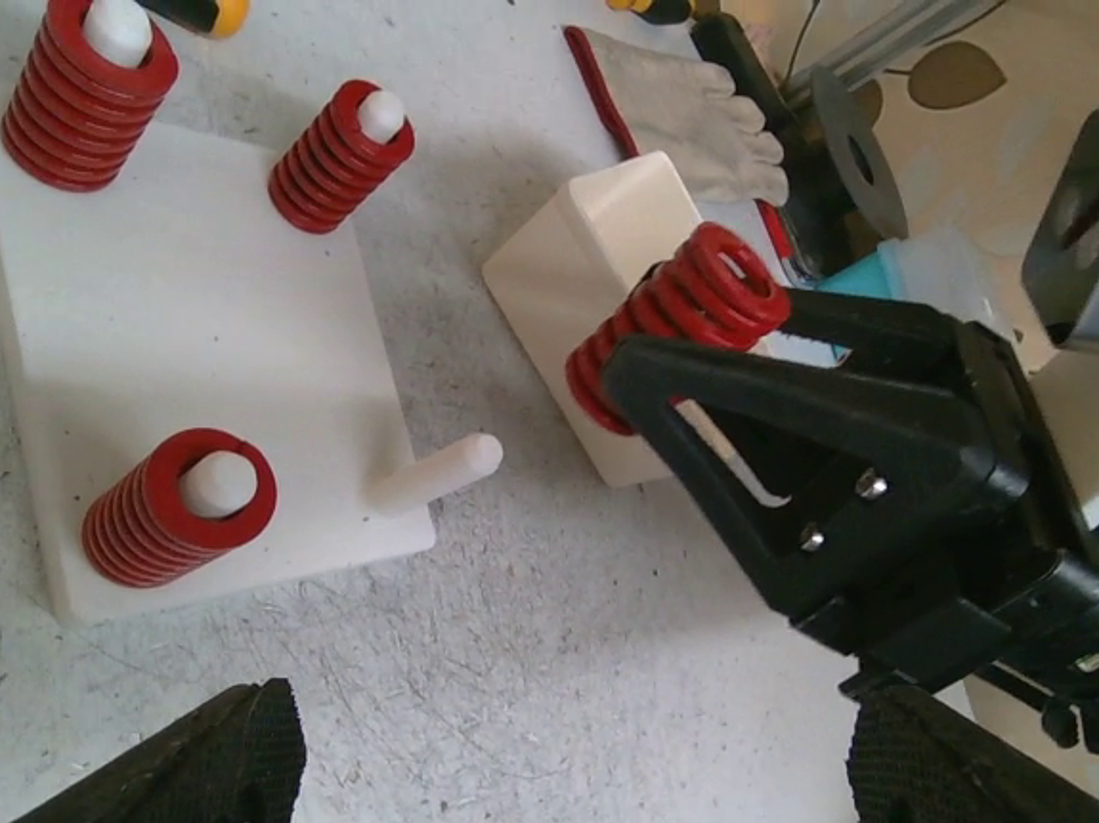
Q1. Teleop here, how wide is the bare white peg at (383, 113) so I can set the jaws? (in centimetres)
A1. It measures about 1.6 cm.

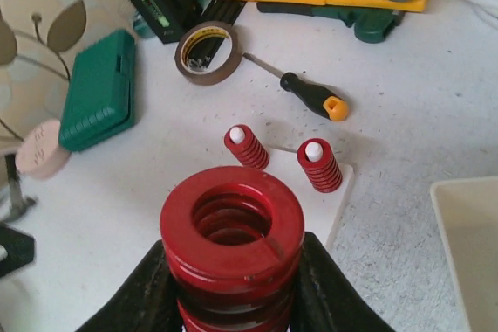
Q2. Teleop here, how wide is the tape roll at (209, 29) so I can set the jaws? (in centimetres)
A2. It measures about 9.5 cm.

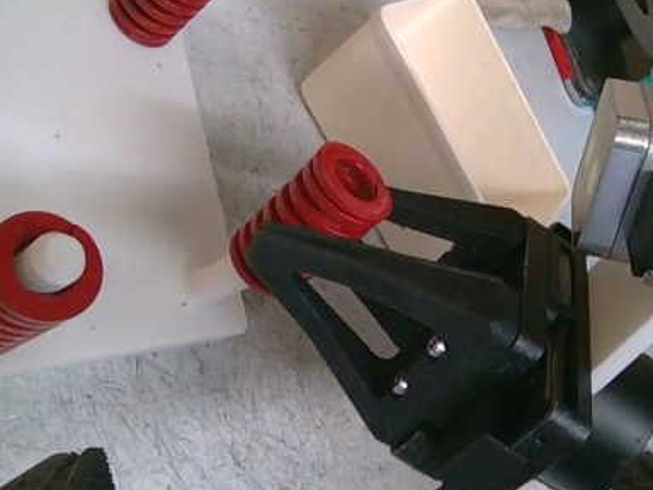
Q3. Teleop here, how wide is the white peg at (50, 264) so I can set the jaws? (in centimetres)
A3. It measures about 1.6 cm.

